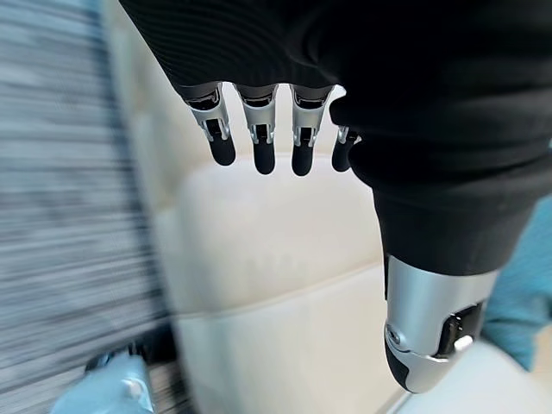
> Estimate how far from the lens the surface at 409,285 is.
68 mm.
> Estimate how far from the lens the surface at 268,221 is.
344 mm.
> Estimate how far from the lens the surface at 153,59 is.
366 mm.
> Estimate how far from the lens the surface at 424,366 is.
76 mm.
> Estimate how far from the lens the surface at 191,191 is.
347 mm.
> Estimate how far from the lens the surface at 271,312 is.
318 mm.
